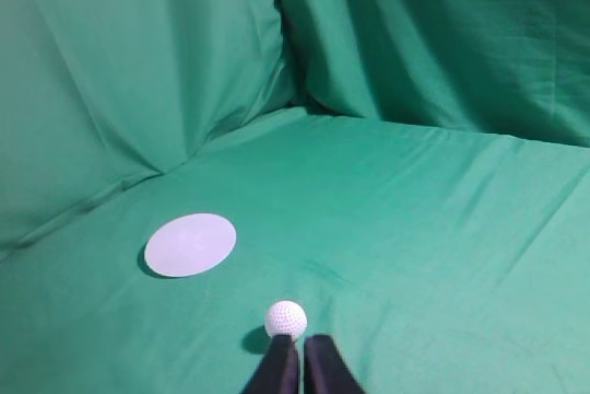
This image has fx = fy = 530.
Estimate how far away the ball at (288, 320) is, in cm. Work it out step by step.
Physical span: about 3.7 cm
Opposite edges: (266, 316), (305, 323)
Apparent span = sqrt((305 - 266)^2 + (323 - 316)^2) = 40 px
Distance from the camera = focal length * physical span / apparent span = 530 * 3.7 / 40 = 49.0 cm
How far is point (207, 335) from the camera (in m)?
0.54
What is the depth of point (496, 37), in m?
0.74
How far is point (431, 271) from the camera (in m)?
0.56
